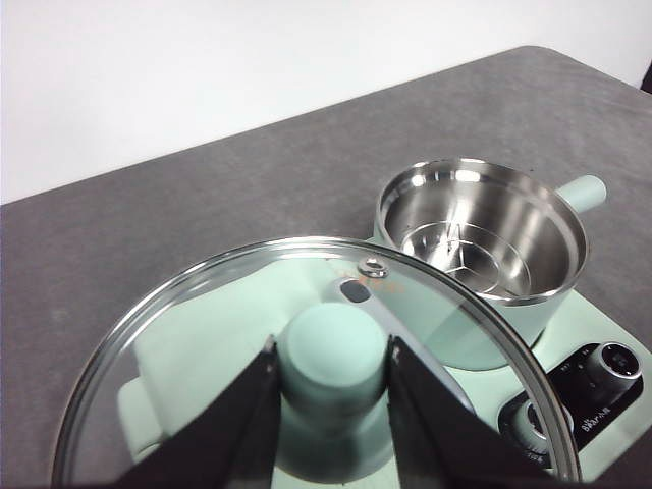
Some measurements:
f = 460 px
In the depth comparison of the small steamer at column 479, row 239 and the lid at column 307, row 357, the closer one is the lid.
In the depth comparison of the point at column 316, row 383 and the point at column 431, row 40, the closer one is the point at column 316, row 383.
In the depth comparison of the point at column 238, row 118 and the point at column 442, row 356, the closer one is the point at column 442, row 356.
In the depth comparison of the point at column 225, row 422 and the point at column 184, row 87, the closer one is the point at column 225, row 422.
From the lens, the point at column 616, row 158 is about 26.4 inches away.
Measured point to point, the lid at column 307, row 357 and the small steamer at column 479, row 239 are 12.8 inches apart.
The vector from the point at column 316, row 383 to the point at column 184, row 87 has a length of 22.2 inches.
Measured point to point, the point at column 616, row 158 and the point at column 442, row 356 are 20.4 inches apart.
